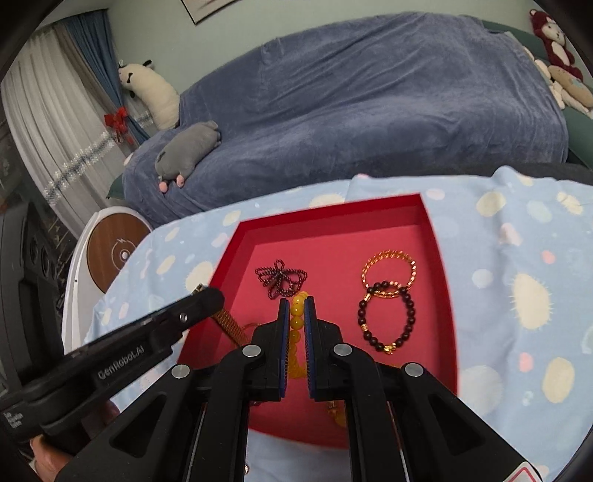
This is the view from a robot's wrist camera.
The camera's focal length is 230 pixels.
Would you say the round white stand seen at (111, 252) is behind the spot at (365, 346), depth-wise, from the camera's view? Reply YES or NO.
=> YES
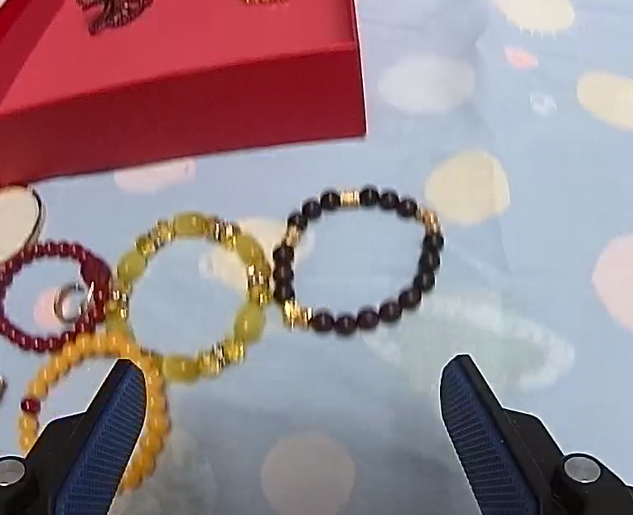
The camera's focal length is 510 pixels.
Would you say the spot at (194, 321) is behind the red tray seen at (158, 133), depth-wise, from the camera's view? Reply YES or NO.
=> NO
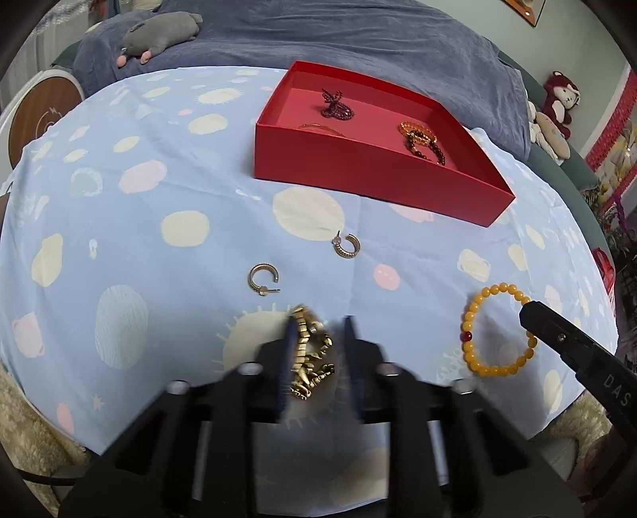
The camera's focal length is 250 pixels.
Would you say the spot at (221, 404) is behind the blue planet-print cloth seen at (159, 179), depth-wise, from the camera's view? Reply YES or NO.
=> NO
